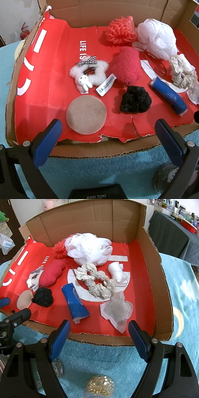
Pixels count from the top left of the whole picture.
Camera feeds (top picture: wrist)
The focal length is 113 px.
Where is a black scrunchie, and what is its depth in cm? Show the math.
Pixel: (134, 99)
Edges: (134, 113), (138, 86)
Span in the image = √((138 - 134)² + (113 - 86)²) = 27 px
Actual span ≈ 3.6 cm
Distance from the camera = focal length · actual span / span in the image = 113 · 3.6 / 27 = 15.1 cm
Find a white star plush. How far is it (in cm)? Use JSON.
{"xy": [88, 72], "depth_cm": 16.9}
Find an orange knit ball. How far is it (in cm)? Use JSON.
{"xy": [121, 30], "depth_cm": 18.3}
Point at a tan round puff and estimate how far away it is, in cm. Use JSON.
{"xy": [86, 114], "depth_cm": 14.3}
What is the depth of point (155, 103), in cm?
16.7
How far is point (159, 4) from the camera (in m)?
0.198
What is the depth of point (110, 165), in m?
0.124
